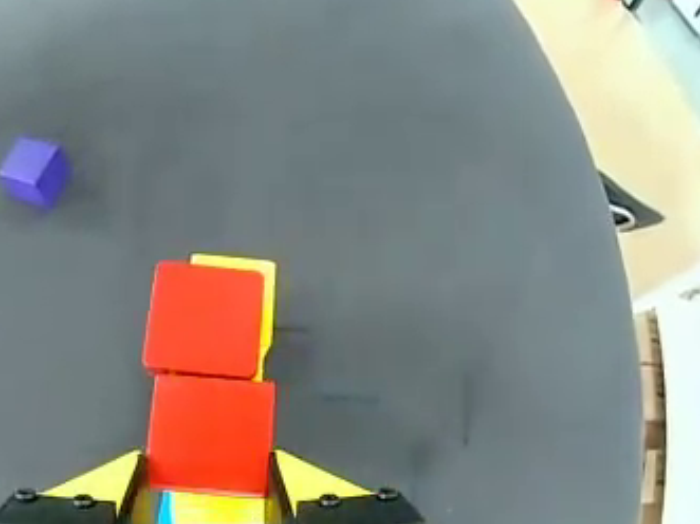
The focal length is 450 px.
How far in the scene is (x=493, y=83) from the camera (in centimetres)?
38.7

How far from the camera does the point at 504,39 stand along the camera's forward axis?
1.429 feet

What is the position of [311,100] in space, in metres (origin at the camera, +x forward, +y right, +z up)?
(0.313, -0.023, 0.118)

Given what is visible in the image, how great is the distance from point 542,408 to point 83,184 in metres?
0.326

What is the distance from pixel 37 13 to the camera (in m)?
0.295

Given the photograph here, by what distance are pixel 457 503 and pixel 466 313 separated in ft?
0.373

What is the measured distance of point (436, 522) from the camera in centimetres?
21.7

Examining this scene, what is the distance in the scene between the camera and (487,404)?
0.833ft

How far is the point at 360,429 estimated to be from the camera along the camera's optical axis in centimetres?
22.7

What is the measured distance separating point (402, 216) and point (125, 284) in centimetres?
17.5

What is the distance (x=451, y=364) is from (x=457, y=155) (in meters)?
0.158

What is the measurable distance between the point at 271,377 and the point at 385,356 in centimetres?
6.6

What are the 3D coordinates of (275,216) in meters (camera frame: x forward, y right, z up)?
(0.265, -0.044, 0.027)

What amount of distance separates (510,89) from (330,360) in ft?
1.037

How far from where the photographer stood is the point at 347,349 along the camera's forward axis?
0.797 feet

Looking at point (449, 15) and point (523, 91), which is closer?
point (523, 91)

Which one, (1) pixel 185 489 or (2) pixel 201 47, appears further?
(2) pixel 201 47

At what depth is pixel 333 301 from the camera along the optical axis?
25.2cm

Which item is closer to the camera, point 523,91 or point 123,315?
point 123,315

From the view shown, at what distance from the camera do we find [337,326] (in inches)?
9.72

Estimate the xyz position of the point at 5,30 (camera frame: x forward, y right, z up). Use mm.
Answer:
(279, -293, 228)

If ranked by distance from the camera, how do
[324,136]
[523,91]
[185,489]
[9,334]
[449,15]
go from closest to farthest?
[185,489] → [9,334] → [324,136] → [523,91] → [449,15]

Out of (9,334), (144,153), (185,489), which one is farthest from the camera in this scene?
(144,153)
